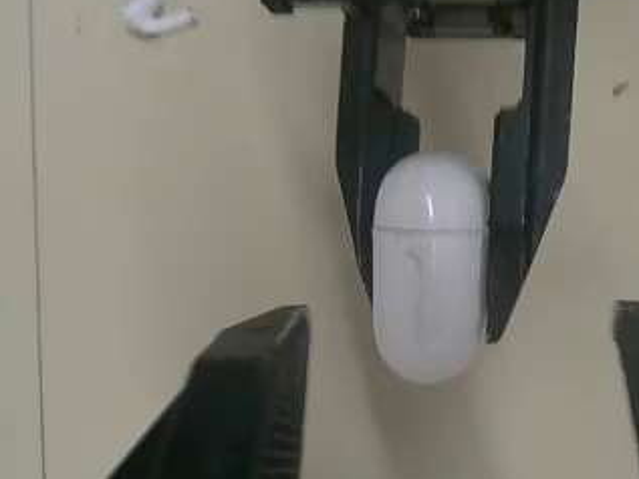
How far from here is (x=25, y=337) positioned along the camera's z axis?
11.96 inches

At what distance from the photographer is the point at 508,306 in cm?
15.4

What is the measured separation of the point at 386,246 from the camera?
15.2 cm

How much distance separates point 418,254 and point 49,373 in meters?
0.192

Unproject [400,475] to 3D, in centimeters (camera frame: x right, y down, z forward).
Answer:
(2.5, 7.2, 23.6)

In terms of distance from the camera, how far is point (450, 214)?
148 mm

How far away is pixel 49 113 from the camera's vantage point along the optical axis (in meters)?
0.345

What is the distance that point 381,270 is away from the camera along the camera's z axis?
0.153 m

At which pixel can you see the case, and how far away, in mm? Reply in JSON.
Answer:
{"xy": [428, 292], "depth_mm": 149}

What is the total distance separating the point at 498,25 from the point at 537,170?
0.124ft

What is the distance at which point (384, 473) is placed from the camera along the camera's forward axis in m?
0.238

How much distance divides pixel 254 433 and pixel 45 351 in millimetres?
248

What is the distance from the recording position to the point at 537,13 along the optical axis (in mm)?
157

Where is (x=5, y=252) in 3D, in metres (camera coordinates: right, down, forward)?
(-0.123, 0.006, 0.323)
